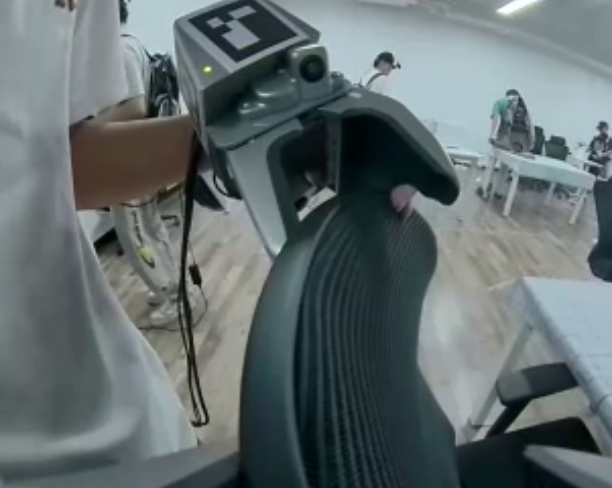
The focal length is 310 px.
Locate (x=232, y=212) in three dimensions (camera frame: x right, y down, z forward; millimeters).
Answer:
(-749, -324, 3277)

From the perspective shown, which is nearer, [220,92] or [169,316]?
[220,92]

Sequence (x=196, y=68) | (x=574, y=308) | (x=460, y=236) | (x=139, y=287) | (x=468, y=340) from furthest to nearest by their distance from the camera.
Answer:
(x=460, y=236), (x=139, y=287), (x=468, y=340), (x=574, y=308), (x=196, y=68)

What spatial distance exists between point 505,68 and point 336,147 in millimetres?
6001

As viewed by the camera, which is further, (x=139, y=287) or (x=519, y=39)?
(x=519, y=39)

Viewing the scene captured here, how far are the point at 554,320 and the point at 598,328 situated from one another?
0.134 metres

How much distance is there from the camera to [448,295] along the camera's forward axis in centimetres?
186.7

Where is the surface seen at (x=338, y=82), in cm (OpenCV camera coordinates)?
(1.8, -11.7, 21.5)

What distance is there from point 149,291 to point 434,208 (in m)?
2.920

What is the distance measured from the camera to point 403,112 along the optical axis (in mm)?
206

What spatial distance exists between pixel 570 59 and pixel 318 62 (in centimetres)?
662.5

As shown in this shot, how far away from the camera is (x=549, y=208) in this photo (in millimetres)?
3576

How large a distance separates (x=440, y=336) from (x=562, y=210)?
12.457 feet

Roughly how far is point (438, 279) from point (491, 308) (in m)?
0.445

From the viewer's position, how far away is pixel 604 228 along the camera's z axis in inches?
54.62

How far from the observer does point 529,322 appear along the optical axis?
2.206 ft

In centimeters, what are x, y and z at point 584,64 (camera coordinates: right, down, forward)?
(464.4, -359.7, 373.3)

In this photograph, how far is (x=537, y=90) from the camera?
4.194 m

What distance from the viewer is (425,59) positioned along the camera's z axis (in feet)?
15.107

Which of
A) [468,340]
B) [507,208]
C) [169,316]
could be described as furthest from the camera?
[507,208]

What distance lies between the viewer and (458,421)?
1.062 metres

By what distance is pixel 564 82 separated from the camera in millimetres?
3983

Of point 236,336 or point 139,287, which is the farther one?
point 139,287
